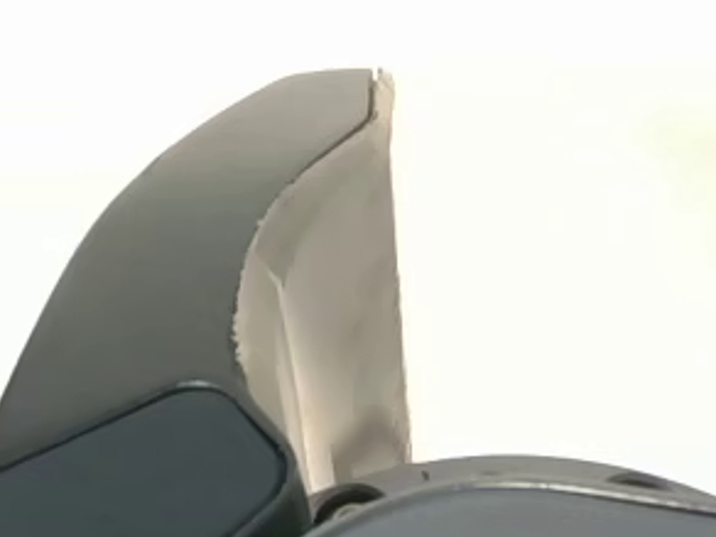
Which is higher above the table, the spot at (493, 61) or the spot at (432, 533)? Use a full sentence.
The one that's higher is the spot at (432, 533).

